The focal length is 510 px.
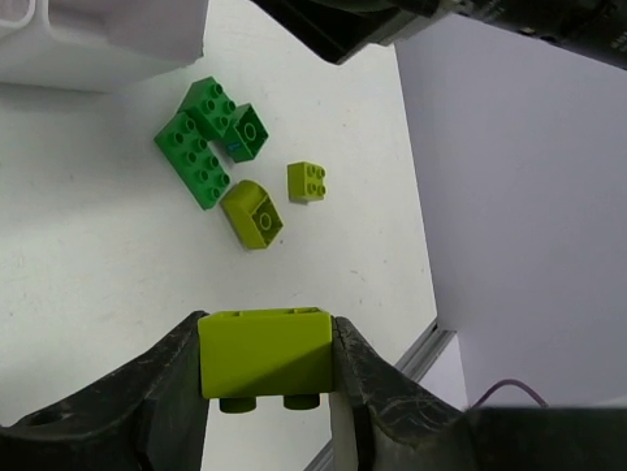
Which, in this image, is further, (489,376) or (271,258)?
(489,376)

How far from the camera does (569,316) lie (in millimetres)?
753

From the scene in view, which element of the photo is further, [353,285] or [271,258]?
[353,285]

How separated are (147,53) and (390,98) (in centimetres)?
49.0

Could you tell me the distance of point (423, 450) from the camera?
4.2 centimetres

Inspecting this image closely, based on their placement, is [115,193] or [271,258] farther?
[271,258]

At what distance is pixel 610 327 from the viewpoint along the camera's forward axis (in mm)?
729

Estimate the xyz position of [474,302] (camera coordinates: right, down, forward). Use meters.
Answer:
(0.254, 0.107, 0.815)

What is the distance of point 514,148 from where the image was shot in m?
0.734

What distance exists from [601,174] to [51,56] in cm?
67.7

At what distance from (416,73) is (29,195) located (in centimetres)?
62.8

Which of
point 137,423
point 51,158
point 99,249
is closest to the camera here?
point 137,423

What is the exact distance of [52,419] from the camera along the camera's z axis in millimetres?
70

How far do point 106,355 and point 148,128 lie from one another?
151 mm

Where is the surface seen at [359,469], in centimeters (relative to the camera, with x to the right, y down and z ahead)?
(0.7, 3.6, 7.8)

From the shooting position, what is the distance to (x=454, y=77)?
74.8cm

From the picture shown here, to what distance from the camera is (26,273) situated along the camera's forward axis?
0.260 metres

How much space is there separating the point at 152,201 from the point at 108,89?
0.074m

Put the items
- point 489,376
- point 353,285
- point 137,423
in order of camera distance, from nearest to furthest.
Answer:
point 137,423, point 353,285, point 489,376

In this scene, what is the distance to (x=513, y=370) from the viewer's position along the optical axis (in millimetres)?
813

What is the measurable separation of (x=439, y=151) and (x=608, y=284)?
30.0cm

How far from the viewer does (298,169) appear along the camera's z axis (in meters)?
0.470

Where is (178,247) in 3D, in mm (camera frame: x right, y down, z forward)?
(-94, 9, 354)
